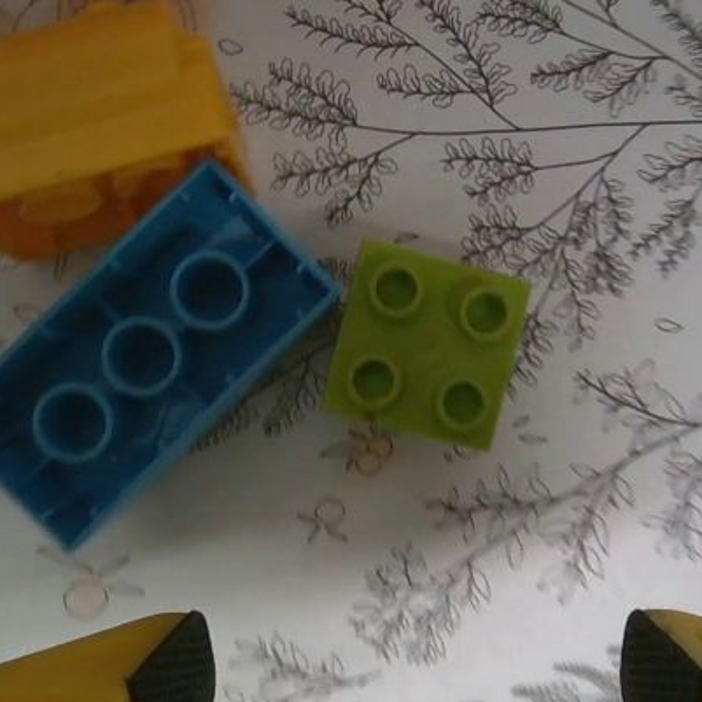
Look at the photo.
Relative to the blue lego located at [196, 303], is the camera's pointing error a rightward one?
yes

Is it untrue that the lime green lego located at [422, 365] is not right of the blue lego located at [196, 303]?
yes

